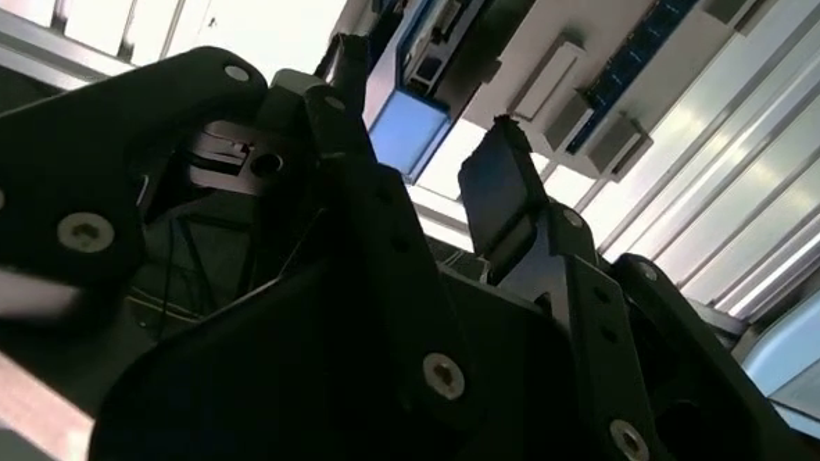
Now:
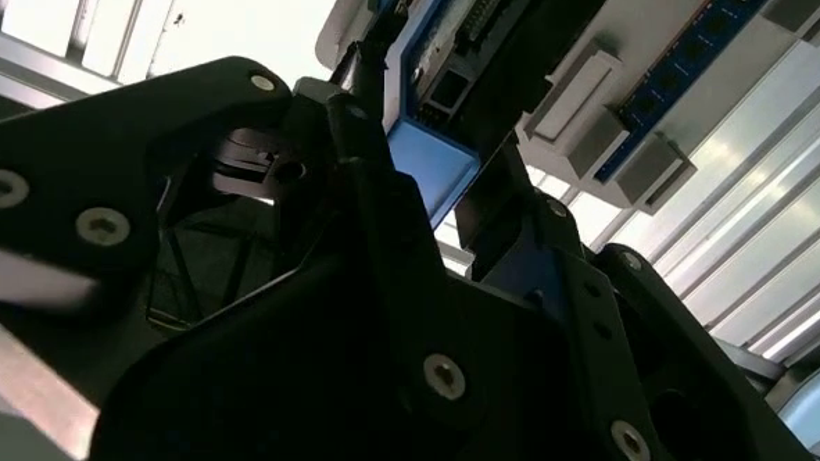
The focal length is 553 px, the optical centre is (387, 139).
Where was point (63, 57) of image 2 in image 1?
[113, 55]
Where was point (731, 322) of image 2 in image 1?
[698, 282]
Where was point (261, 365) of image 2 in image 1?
on the gripper
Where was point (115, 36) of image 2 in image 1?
[159, 37]
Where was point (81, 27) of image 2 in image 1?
[130, 30]
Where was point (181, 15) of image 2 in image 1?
[213, 19]
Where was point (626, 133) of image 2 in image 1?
[591, 112]
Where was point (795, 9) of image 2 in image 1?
[728, 5]
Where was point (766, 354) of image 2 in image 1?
[731, 312]
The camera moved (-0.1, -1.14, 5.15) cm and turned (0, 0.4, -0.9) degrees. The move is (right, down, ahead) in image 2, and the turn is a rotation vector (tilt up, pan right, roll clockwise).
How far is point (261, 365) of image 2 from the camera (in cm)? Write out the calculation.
Same point in image 1: it moves with the camera, so can't triangulate
Depth by eye ≈ 6.4 cm
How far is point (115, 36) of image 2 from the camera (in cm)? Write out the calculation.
Same point in image 1: (159, 37)
Lens distortion: small
Without the rotation = (159, 37) rotated by (0, -0.4, 0.9) degrees = (156, 33)
Disparity in x = 156 - 115 = 41 px
Pixels from centre = 156 - 387 = -231 px
Depth = (focal length * move right - pixels from centre * move ahead) / disparity = (553 * (-0.1) - (-231) * 5.15) / 41 = (-55.3 - (-1189.65)) / 41 = 1134.35 / 41 = 27.7 cm
